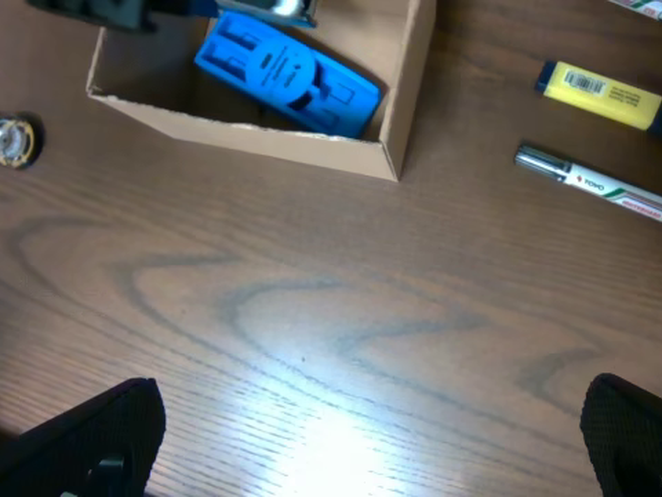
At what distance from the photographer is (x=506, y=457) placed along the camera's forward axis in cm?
30.9

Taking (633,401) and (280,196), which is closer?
(633,401)

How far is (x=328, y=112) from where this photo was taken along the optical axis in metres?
0.34

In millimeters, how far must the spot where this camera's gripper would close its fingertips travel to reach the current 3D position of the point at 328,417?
261

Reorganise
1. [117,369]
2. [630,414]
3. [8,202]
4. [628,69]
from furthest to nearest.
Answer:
[8,202] > [117,369] > [628,69] > [630,414]

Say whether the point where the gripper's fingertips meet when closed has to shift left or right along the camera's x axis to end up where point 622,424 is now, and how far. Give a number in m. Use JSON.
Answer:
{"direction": "right", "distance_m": 0.044}

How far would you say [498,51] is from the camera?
32.8cm

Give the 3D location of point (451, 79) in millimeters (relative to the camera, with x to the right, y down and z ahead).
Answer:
(93, -130, 335)

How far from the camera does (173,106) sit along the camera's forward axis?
1.201 ft

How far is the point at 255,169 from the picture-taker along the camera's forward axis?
1.195 ft

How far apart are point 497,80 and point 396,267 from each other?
160mm

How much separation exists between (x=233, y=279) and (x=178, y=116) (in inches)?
5.23

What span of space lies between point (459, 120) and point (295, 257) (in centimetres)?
16.3

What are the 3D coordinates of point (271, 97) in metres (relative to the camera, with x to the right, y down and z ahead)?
(-0.043, -0.111, 0.333)

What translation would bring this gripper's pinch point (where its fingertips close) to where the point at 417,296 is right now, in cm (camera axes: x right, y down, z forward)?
(5.7, 0.1, 23.5)

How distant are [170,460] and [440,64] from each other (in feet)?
1.23

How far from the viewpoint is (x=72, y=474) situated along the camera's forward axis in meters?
0.07

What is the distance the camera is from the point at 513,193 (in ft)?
1.05

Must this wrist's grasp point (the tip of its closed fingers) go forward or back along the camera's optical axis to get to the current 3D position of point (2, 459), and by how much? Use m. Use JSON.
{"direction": "back", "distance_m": 0.029}

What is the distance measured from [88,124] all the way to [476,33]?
331mm

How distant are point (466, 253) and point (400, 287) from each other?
5.5 centimetres

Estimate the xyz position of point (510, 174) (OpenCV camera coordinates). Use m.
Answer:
(0.133, -0.055, 0.321)

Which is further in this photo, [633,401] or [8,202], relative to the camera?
[8,202]

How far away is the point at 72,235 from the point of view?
396 mm

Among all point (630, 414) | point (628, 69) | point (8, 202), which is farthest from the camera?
point (8, 202)

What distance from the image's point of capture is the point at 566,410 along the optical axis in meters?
0.30

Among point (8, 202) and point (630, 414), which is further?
point (8, 202)
